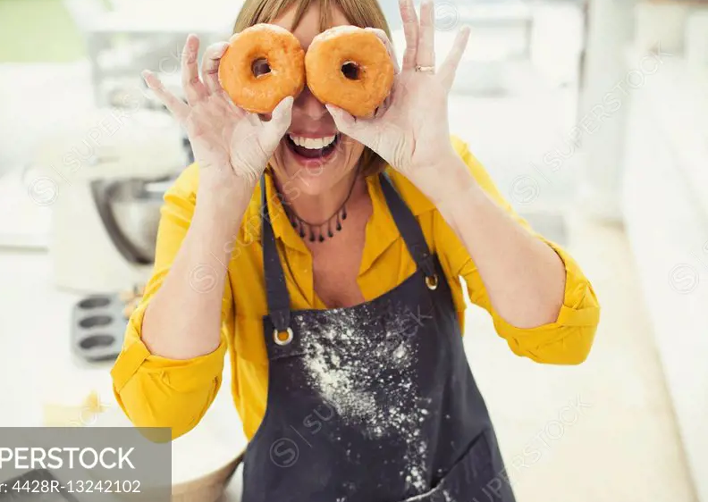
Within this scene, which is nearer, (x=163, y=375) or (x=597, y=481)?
(x=163, y=375)

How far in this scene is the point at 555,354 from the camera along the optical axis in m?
1.14

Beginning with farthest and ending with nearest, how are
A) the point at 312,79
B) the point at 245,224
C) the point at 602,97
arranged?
1. the point at 602,97
2. the point at 245,224
3. the point at 312,79

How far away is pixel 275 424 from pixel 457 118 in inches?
199

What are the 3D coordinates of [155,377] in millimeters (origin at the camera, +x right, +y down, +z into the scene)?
(-253, 161, 1016)

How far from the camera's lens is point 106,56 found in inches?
242

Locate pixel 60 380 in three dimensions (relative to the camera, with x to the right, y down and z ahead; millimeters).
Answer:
(-532, 236, 1447)

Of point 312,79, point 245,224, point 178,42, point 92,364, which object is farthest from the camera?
point 178,42

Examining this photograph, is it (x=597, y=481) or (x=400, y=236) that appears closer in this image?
(x=400, y=236)

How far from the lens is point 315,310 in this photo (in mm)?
1134

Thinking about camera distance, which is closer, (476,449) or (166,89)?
(166,89)

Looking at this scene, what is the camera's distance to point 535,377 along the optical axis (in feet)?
9.19

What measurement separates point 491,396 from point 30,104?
540 centimetres

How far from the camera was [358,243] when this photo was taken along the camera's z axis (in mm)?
1221

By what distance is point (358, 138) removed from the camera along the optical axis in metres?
1.03

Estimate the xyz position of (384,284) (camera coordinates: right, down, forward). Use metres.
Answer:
(0.05, 0.05, 1.20)

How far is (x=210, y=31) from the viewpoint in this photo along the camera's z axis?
203 inches

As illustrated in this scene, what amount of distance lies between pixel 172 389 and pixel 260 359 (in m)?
0.17

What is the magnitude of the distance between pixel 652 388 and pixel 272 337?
2008 mm

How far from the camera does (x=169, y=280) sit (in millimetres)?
1023

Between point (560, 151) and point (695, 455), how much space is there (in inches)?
126

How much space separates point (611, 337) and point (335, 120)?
2.31m

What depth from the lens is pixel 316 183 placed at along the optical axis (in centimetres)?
111
